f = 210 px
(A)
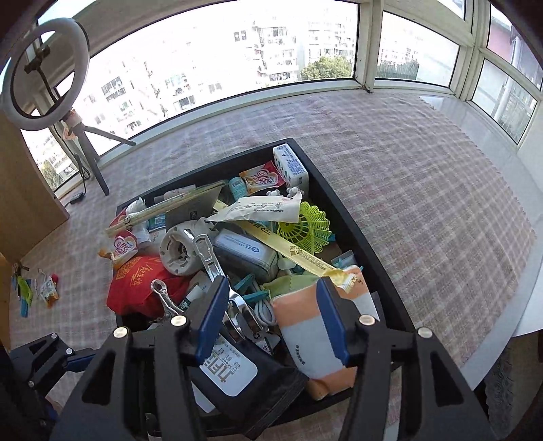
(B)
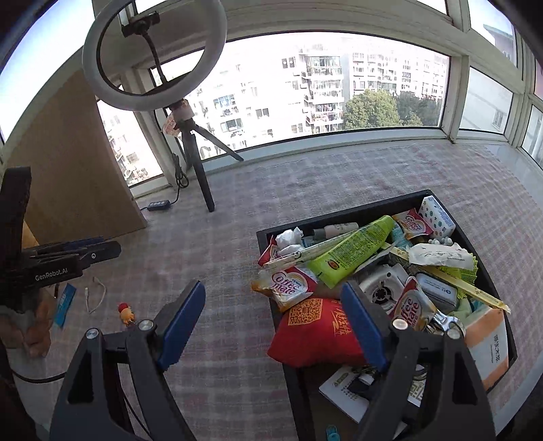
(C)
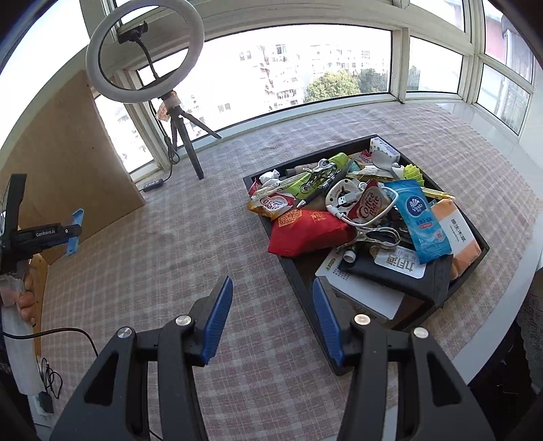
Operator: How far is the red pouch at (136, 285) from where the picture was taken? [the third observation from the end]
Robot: About 0.181m.
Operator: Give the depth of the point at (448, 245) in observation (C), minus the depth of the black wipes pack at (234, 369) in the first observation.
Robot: 0.056m.
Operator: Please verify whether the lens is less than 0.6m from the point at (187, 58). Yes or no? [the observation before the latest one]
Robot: Yes.
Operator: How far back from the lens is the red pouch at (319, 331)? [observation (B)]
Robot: About 0.176m.
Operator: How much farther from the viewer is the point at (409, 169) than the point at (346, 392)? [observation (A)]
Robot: About 0.190m.
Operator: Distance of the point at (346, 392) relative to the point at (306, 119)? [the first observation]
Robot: About 0.484m.
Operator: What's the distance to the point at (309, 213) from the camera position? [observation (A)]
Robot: About 0.214m.
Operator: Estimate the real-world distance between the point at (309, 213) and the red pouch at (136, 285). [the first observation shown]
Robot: About 0.200m.
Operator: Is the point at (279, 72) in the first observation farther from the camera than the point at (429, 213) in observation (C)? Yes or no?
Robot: Yes.
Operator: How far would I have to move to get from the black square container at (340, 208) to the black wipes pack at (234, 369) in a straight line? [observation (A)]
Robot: About 0.204m.
